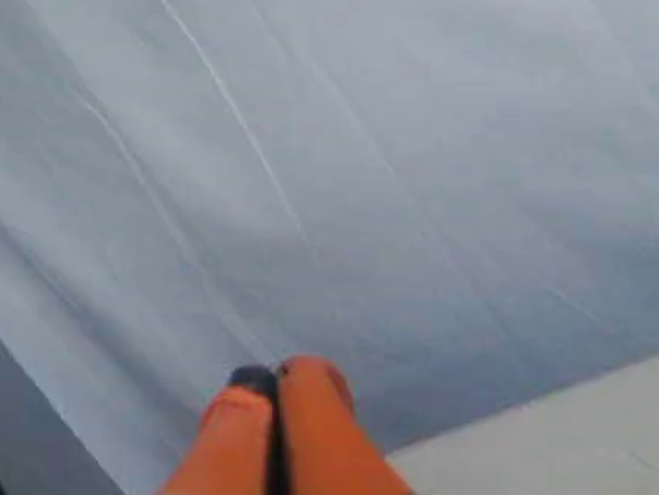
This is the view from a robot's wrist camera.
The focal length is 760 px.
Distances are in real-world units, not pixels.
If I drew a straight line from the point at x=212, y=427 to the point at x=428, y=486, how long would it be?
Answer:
It comes to 0.658 meters.
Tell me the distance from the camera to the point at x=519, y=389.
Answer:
Its depth is about 0.872 meters.
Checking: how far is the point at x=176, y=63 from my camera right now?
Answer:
Around 0.869 meters.
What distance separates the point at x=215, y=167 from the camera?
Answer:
That's 0.905 meters.
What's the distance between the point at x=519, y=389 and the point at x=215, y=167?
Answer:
I'd say 0.428 meters.
